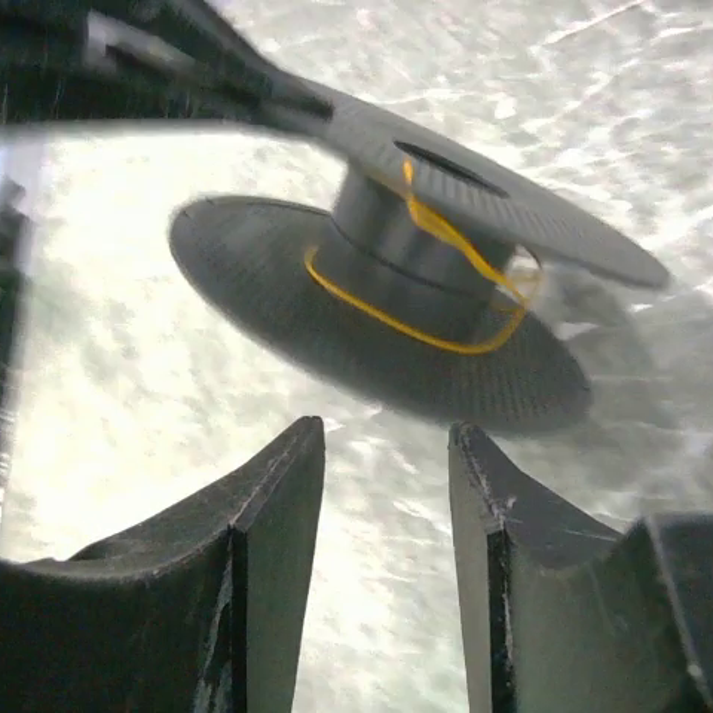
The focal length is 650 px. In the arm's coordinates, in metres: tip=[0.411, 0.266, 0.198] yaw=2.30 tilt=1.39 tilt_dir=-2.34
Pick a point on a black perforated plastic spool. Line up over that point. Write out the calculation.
Black perforated plastic spool: pixel (516, 389)
Where the gripper would land: (540, 574)
Error right in the image ≈ 0.010 m (measured parallel to the ground, though from here the point appears left of the landing spot)
Error up in the image ≈ 0.059 m
Image right, in the arm's axes = (cos(yaw), sin(yaw)) = (cos(2.30), sin(2.30)) = (-0.666, 0.746)
Image up, in the arm's axes = (-sin(yaw), cos(yaw)) = (-0.746, -0.666)
Move = error right × image right + error up × image up = 0.010 × (-0.666, 0.746) + 0.059 × (-0.746, -0.666) = (-0.051, -0.032) m
Goal = tip + move = (0.411, 0.266) + (-0.051, -0.032) = (0.360, 0.234) m
Length of the move = √((-0.051)² + (-0.032)²) = 0.060 m
Lined up before moving (within 0.02 m)? 0.060 ≥ 0.02, so no
